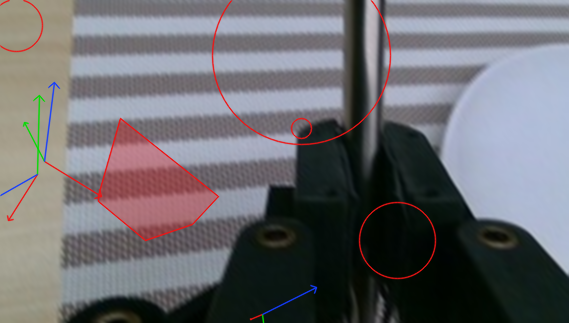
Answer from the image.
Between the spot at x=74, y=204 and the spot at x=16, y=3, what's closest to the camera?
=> spot at x=74, y=204
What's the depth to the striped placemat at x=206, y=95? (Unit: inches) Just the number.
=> 7.9
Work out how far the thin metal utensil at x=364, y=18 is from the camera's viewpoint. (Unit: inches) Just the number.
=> 3.3
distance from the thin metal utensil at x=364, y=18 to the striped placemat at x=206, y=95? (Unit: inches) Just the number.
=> 4.9
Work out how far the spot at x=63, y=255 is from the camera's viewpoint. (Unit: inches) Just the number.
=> 6.3
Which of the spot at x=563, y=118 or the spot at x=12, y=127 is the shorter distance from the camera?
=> spot at x=12, y=127
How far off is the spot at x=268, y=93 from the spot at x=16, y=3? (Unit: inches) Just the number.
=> 4.6
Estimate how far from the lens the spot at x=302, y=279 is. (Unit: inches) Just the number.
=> 2.5
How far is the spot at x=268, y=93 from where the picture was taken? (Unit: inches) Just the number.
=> 8.1
